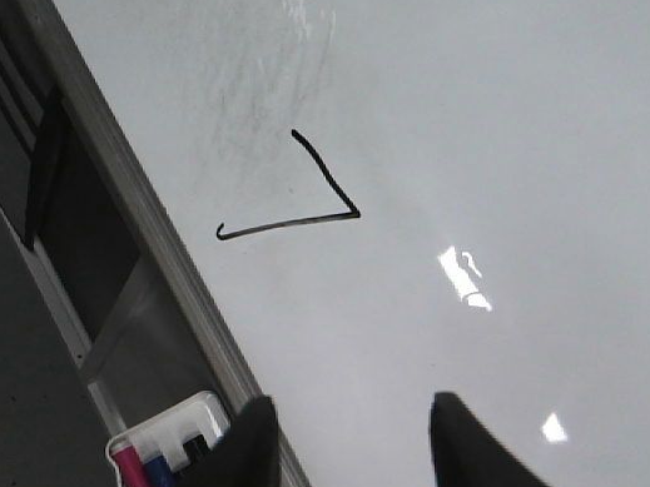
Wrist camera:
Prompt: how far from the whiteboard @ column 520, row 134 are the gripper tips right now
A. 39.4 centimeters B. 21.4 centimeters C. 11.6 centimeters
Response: B

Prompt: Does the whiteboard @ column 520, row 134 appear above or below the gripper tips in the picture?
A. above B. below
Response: A

